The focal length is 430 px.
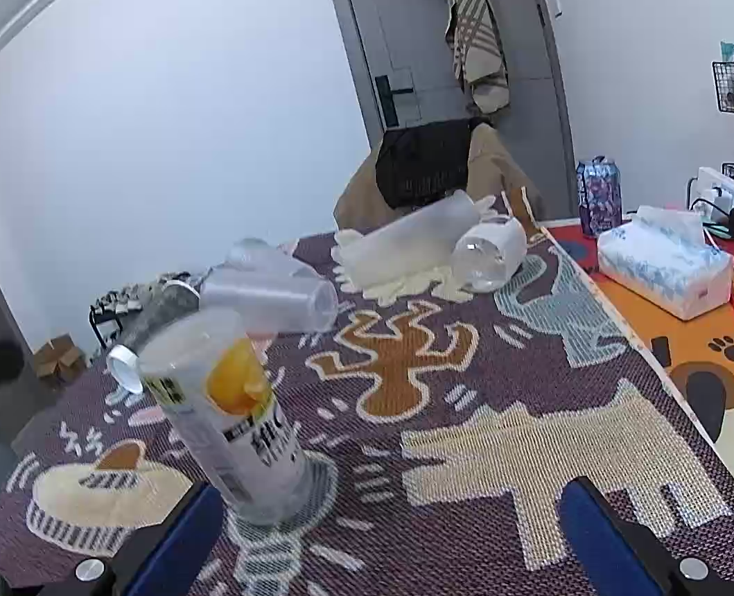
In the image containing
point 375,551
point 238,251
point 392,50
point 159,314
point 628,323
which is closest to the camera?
point 375,551

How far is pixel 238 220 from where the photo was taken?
199.4 cm

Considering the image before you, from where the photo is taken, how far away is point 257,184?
75.59 inches

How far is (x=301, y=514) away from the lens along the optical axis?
0.249 m

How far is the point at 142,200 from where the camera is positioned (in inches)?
76.77

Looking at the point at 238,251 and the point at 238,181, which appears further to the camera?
the point at 238,181

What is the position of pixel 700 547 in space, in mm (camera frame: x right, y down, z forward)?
(176, 124, 143)

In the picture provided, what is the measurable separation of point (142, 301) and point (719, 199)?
2251 mm

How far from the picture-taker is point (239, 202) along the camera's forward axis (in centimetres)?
195.3

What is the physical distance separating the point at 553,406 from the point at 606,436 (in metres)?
0.049

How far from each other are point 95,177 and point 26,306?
1.150 m

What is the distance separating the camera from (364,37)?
1.618 metres

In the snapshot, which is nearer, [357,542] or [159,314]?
[357,542]

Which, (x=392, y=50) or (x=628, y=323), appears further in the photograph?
(x=392, y=50)

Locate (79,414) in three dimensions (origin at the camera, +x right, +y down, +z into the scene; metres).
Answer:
(-0.365, 0.131, 0.433)

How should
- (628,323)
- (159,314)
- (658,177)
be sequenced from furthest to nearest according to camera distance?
(658,177), (159,314), (628,323)

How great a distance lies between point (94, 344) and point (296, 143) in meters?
1.794

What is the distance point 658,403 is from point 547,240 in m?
0.355

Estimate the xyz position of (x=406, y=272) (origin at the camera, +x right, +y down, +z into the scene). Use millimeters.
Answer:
(52, -35, 567)

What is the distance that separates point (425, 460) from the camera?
0.267 metres

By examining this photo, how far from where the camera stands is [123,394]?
47.3cm

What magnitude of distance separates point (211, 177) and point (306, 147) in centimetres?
48.4

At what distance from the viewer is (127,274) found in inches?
83.62
